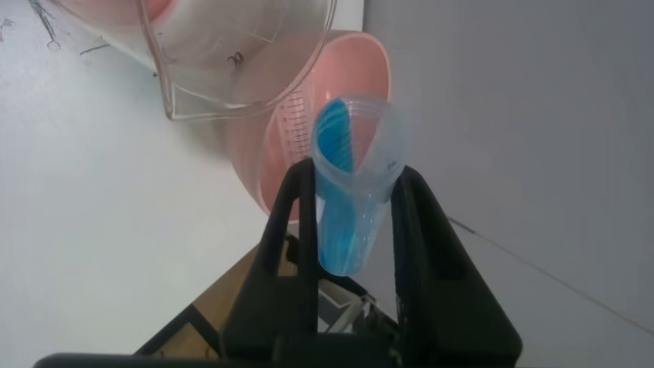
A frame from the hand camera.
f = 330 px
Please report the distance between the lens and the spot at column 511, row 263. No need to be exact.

16 in

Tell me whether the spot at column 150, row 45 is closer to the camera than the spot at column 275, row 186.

Yes

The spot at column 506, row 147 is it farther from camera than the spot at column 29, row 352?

Yes

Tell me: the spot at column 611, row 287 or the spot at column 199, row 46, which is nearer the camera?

The spot at column 199, row 46

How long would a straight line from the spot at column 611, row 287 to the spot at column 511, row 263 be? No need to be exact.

4 in

